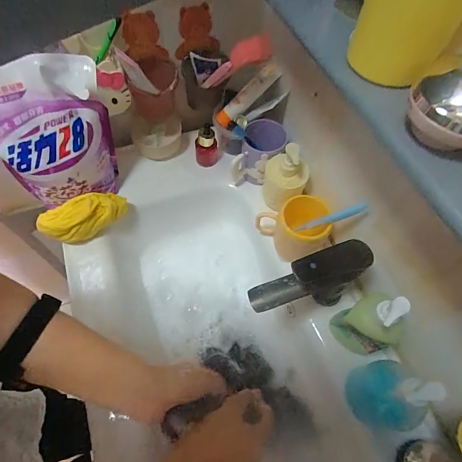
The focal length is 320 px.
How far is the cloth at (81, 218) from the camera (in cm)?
56.9
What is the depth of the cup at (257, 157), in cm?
64.2
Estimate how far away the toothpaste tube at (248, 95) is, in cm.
63.6
